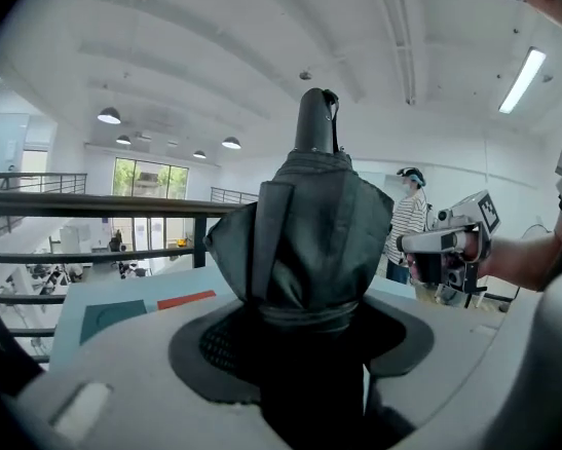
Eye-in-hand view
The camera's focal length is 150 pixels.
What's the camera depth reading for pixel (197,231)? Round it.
0.7 metres from the camera.
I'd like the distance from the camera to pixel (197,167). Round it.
The depth is 6.6 metres.
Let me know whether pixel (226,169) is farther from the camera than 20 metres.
No.
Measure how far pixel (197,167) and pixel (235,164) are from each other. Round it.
2.0 metres
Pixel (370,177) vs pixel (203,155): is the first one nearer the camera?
Yes.
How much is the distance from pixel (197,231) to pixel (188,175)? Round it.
Close to 7.4 metres.
